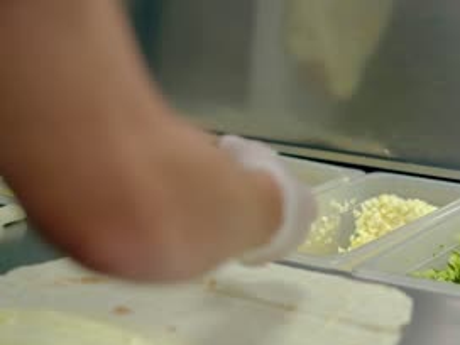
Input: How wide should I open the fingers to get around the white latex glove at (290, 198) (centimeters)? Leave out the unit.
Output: 8.5
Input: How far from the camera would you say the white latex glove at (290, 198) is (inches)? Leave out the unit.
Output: 41.6
